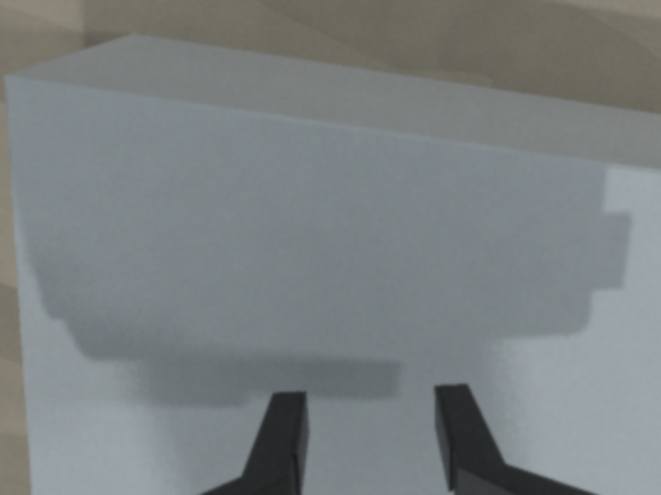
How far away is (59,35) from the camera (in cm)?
18.7

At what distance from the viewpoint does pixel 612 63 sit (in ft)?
0.610

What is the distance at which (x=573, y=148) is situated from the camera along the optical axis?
12.8 cm

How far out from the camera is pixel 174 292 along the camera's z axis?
0.437ft

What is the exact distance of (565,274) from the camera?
12.9 centimetres

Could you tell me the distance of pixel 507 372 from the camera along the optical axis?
14.0cm

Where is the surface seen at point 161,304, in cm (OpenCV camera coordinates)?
(-3.4, 1.2, 13.4)

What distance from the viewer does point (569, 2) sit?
179 millimetres

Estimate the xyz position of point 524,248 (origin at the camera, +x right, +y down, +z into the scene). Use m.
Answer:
(0.040, 0.000, 0.127)

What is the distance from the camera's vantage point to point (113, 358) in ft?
0.459
